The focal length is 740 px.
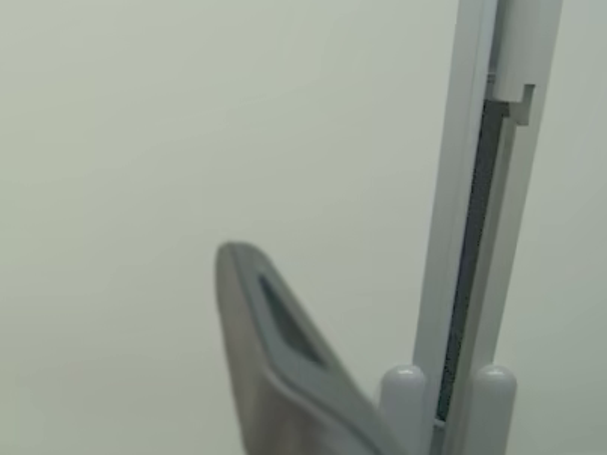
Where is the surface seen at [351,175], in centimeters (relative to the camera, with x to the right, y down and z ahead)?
(3.8, -4.4, 66.9)

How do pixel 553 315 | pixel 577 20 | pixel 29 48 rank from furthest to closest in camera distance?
pixel 553 315
pixel 577 20
pixel 29 48

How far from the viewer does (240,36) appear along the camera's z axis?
611 millimetres

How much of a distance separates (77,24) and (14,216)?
0.180m

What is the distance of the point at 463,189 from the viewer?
2.265 ft

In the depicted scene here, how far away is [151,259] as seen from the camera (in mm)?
664

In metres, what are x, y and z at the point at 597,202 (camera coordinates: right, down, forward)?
(0.238, -0.021, 0.712)

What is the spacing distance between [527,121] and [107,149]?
346mm

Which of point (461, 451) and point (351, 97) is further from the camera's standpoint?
point (461, 451)

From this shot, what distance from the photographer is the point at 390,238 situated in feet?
2.283

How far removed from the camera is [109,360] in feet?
2.272

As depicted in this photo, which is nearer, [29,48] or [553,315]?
[29,48]

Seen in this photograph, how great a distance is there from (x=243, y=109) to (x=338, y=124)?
8.0 cm

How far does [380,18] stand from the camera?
24.68 inches

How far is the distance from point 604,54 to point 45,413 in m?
0.580

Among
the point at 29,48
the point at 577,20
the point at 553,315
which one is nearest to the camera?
the point at 29,48

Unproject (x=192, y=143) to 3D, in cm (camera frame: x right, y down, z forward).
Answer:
(-9.4, -7.2, 63.4)

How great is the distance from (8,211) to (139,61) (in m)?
0.179

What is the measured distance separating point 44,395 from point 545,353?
1.541 ft

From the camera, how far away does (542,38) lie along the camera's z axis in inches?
25.78

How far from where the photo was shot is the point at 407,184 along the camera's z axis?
0.680 meters

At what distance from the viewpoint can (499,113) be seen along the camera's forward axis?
67.6 centimetres

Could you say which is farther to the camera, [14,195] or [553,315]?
[553,315]
